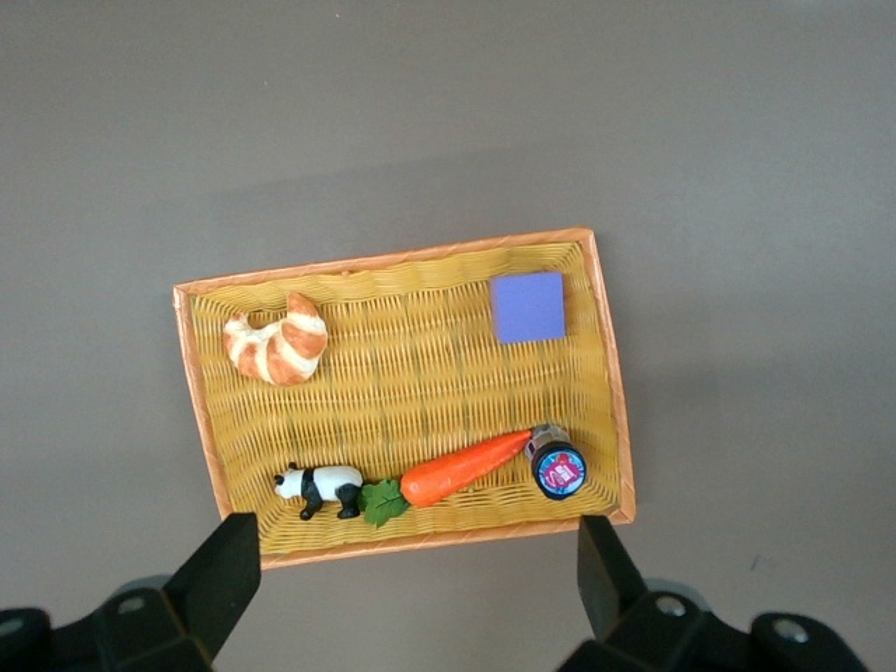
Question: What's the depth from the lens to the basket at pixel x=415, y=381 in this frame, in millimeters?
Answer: about 563 mm

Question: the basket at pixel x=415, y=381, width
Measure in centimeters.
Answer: about 27.8 cm

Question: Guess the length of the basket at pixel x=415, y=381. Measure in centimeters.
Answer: about 39.6 cm

